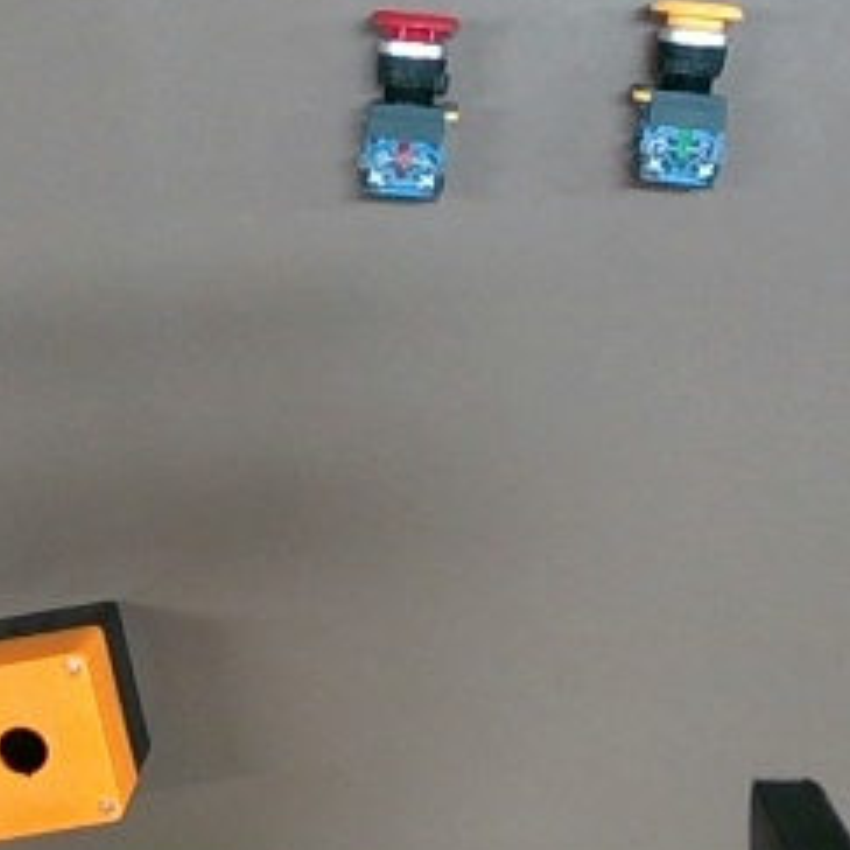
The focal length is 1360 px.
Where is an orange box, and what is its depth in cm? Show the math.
Position in the image: (33, 697)
Endpoints: (15, 616), (58, 832)
Size in the image = √((58 - 15)² + (832 - 616)²) = 220 px
Physical size ≈ 9.7 cm
Distance from the camera = focal length · physical size / size in the image = 1360 · 9.7 / 220 = 60.0 cm
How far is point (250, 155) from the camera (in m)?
0.594
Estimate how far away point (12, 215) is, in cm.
59.7
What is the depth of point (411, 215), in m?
0.599
